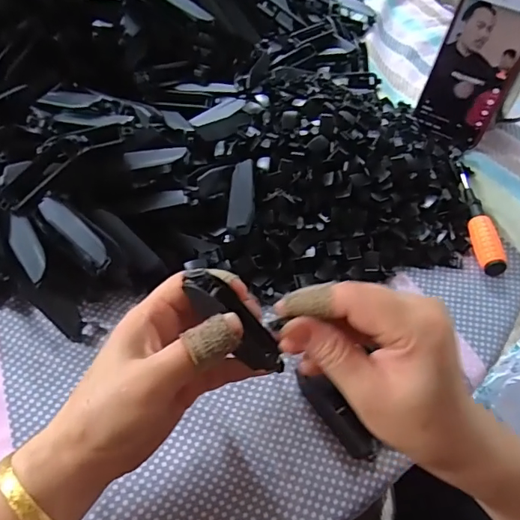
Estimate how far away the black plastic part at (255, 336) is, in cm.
25.6
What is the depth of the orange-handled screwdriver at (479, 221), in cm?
42.4
